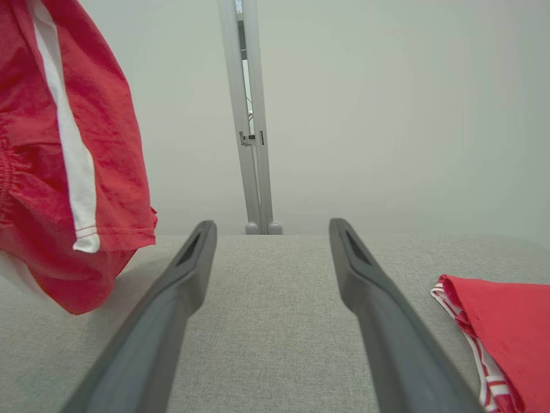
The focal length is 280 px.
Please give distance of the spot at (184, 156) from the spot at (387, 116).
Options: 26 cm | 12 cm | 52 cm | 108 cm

52 cm

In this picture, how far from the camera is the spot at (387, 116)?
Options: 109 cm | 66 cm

66 cm

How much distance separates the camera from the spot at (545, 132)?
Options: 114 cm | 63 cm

63 cm

